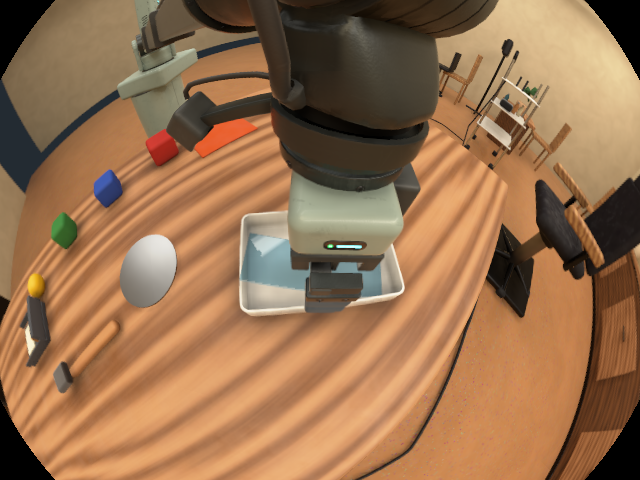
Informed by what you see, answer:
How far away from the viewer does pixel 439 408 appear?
2.484 feet

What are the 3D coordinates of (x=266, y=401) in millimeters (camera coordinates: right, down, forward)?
(-57, 172, 180)

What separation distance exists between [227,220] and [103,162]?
8.633 feet

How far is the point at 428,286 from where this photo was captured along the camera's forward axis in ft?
0.86

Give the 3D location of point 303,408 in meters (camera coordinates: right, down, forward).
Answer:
(-0.018, 0.179, 0.180)

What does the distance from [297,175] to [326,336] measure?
0.19 meters

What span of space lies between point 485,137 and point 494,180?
301.3 centimetres

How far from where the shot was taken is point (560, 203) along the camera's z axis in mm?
761

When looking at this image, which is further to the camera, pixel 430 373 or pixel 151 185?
pixel 151 185

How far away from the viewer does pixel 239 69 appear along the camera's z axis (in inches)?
99.70

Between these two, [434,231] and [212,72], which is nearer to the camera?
[434,231]

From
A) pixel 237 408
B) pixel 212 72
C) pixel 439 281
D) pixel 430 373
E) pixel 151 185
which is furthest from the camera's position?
pixel 212 72

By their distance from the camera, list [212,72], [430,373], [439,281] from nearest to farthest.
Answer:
1. [430,373]
2. [439,281]
3. [212,72]

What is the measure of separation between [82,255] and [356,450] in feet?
1.71

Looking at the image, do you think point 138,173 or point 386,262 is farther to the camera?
point 138,173

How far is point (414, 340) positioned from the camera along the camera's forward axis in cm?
22.5

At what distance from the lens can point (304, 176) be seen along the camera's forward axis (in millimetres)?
86

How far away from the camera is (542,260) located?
4.233 ft

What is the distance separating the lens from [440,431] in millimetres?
686

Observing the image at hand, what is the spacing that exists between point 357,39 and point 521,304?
5.945 ft

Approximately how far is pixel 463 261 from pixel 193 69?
16.033ft

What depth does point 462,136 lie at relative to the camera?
206.3 cm

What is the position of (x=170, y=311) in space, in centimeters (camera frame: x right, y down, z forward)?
(-18.5, 8.9, 21.2)
